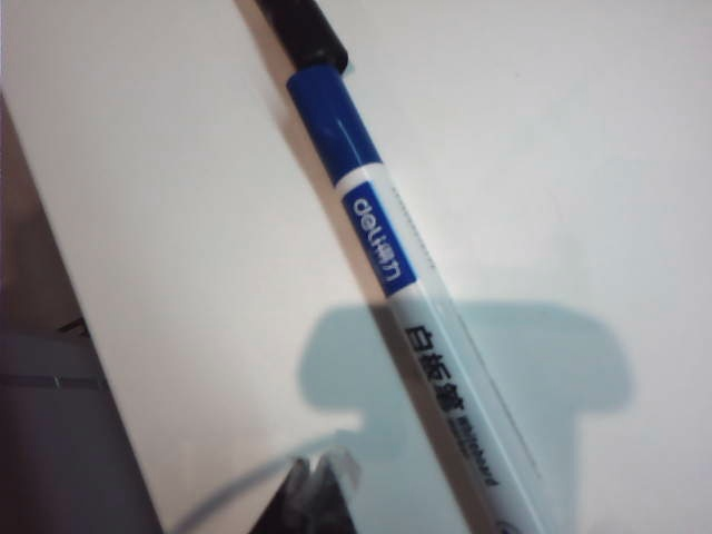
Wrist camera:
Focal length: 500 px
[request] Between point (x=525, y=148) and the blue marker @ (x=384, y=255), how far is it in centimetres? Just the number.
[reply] 5.2
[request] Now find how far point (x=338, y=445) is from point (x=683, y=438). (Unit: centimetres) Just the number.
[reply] 8.5
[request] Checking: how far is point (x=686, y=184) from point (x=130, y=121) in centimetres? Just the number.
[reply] 15.7
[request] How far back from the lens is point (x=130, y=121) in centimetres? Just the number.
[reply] 15.2
